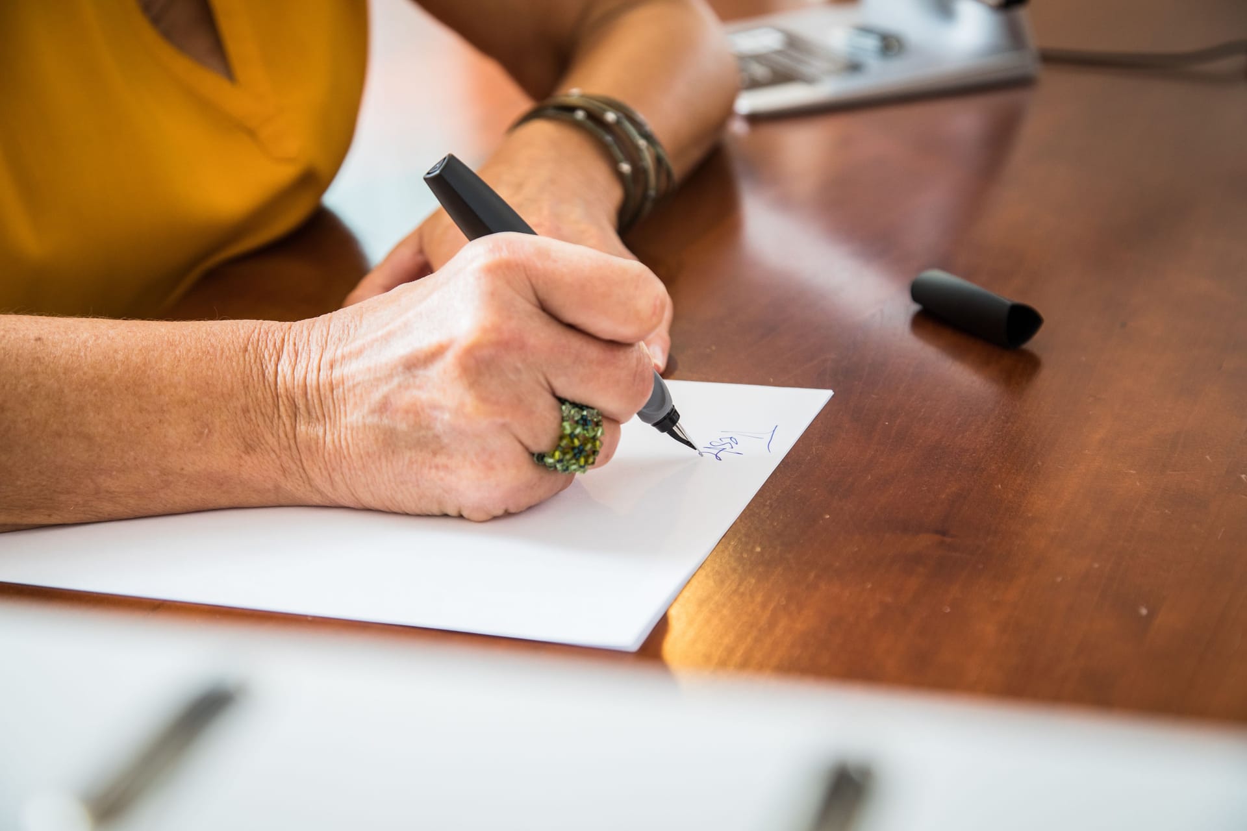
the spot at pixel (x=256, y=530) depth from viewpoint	48.4 centimeters
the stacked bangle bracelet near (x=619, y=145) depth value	65.1 centimeters
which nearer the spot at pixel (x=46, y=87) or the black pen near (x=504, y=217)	The black pen near (x=504, y=217)
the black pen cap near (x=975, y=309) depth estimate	54.5 centimeters
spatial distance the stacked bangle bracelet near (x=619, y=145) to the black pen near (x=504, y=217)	16.3 centimeters
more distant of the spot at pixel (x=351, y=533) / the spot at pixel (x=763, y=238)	The spot at pixel (x=763, y=238)
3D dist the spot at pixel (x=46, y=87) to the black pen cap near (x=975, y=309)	38.3 centimeters
